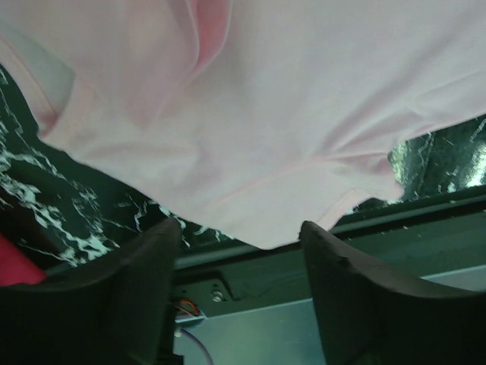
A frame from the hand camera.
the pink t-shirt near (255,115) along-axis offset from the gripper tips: 0.10 m.
